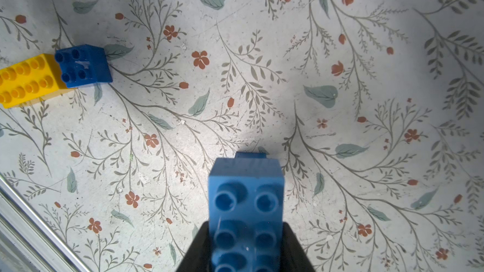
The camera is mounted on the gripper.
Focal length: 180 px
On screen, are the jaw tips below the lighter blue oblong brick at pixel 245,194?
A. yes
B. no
A.
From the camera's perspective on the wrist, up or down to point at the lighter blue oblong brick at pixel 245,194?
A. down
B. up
B.
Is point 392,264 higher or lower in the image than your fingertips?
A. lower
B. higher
A.
